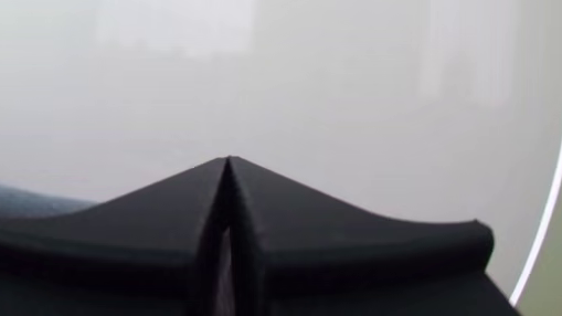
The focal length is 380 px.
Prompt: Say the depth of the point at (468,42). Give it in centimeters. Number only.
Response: 56.0

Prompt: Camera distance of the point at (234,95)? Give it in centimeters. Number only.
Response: 55.5

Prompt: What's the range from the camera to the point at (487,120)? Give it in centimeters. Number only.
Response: 58.8

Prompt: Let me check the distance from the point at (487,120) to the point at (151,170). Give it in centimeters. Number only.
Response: 56.3

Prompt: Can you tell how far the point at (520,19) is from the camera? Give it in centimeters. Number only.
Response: 55.9

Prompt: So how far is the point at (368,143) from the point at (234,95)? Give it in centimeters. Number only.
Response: 21.8

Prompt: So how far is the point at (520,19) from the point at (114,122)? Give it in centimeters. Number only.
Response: 72.7

